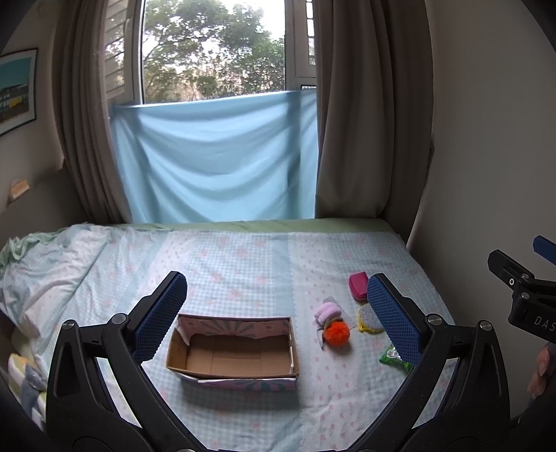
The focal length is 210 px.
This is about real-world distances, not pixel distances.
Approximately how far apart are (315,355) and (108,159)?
1.30m

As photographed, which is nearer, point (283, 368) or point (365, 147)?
point (283, 368)

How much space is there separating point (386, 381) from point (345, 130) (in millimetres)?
930

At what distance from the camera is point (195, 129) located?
1029 mm

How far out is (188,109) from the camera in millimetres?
974

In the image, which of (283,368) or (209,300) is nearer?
(283,368)

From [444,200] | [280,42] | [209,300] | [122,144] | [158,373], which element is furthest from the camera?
[122,144]

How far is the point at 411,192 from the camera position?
3.056ft

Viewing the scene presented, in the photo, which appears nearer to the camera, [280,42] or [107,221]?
[280,42]

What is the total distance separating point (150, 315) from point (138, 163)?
1.36 meters

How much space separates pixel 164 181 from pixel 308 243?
0.92 metres

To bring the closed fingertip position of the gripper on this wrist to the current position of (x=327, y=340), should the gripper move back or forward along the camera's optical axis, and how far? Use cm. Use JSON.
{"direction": "forward", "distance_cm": 37.6}

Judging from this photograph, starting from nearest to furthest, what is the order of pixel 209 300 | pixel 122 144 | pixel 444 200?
pixel 209 300, pixel 444 200, pixel 122 144

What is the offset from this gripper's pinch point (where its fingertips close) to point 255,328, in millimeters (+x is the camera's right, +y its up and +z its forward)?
(-62, -278, 389)

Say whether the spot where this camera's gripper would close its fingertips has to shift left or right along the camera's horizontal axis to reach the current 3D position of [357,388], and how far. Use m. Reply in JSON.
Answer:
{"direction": "right", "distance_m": 0.203}

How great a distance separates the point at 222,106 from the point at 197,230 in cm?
64.1

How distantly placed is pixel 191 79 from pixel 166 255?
909 mm

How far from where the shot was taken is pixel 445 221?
2.452ft

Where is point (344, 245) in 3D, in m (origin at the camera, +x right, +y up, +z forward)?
(0.279, -0.137, 0.877)

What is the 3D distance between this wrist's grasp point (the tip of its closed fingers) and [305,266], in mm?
689

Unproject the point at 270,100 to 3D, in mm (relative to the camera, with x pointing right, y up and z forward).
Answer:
(-39, 571, 976)

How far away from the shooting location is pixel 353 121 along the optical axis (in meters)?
0.82

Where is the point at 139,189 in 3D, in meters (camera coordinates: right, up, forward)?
(-0.915, 0.158, 1.188)

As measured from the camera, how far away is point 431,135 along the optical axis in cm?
78.1

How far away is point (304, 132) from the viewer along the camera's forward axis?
1068 mm

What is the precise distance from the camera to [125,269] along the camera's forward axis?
747 millimetres

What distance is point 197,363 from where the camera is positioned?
45.5 centimetres
